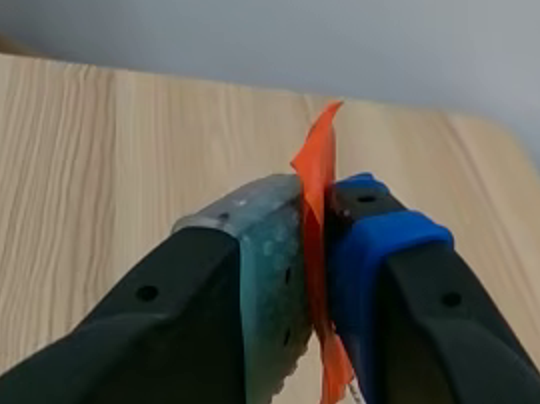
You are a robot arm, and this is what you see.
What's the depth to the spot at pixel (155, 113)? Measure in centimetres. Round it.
66 centimetres
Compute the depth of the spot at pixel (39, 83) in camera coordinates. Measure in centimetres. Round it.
66 centimetres
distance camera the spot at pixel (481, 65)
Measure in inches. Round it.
30 inches
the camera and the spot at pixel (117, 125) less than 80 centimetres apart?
yes
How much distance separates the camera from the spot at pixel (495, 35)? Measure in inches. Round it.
29 inches
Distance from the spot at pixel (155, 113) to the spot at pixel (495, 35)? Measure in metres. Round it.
0.33 metres
